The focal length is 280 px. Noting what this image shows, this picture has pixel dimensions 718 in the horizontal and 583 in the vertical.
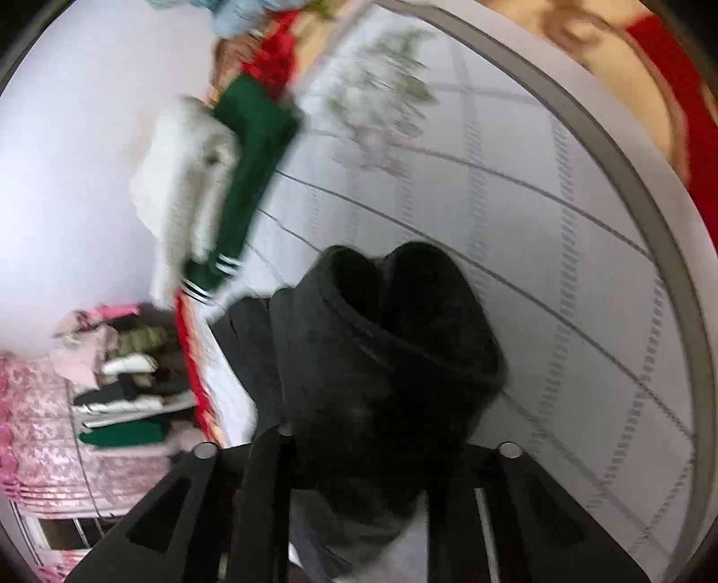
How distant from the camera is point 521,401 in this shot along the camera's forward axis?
123 mm

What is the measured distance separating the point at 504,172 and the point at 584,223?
0.161 ft

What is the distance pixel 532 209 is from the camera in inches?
4.35

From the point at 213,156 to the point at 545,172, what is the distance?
347 mm

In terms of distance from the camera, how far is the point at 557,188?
99mm

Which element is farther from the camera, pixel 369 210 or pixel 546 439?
pixel 369 210

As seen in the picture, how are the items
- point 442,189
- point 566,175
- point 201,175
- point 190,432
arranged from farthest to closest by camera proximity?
point 190,432 → point 201,175 → point 442,189 → point 566,175

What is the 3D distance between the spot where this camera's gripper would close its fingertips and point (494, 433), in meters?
0.089

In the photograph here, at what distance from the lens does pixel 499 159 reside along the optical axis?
117 mm

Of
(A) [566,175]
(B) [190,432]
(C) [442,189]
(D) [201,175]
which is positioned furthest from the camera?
(B) [190,432]

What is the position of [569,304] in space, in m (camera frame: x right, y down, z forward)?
(0.101, 0.001, 0.103)

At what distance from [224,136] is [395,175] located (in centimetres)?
25.6

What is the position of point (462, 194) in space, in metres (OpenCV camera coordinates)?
(0.059, -0.060, 0.137)

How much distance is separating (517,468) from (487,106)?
0.567 ft

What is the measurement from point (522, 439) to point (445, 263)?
11.1 cm

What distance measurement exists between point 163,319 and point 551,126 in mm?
2115

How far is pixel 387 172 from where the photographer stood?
0.170 m

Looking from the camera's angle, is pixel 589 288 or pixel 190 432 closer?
pixel 589 288

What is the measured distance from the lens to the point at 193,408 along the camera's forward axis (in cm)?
139.9

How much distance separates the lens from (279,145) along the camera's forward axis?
0.851 ft

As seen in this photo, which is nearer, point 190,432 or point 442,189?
point 442,189

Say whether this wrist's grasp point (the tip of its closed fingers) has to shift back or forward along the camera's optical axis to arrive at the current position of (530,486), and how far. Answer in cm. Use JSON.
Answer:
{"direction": "back", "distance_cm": 7.6}

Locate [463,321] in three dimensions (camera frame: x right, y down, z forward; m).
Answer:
(0.052, 0.009, 0.128)

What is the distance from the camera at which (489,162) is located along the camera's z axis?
122 mm

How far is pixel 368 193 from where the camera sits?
0.184 metres

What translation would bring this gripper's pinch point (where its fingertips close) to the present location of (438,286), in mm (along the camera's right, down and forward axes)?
(40, -45, 6)

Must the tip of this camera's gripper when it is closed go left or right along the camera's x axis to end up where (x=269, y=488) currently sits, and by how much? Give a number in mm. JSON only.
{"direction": "left", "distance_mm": 25}
